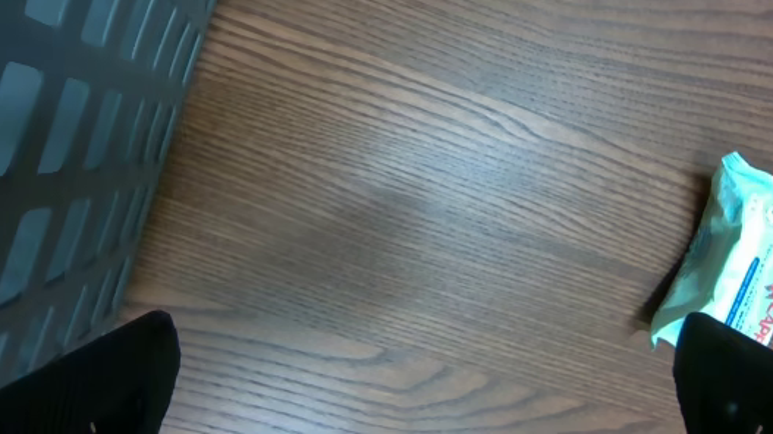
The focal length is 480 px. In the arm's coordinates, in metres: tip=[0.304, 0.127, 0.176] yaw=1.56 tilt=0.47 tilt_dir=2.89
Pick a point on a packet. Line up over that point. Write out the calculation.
Packet: at (763, 220)
Spot straight below the gripper: (378, 227)
Gap right in the image ≈ 0.221 m
Gap up in the image ≈ 0.007 m
Image right, in the arm's axes = (cos(yaw), sin(yaw)) = (cos(1.56), sin(1.56)) = (0.011, 1.000)
Image up, in the arm's axes = (-sin(yaw), cos(yaw)) = (-1.000, 0.011)
Move = gap right * image right + gap up * image up = 0.221 * (0.011, 1.000) + 0.007 * (-1.000, 0.011) = (-0.005, 0.221) m
New position = tip + move = (0.304, 0.127) + (-0.005, 0.221) = (0.299, 0.348) m
Distance to move = sqrt((-0.005)^2 + 0.221^2) = 0.221 m
Lined up before the move (within 0.02 m)? 0.221 >= 0.02, so no
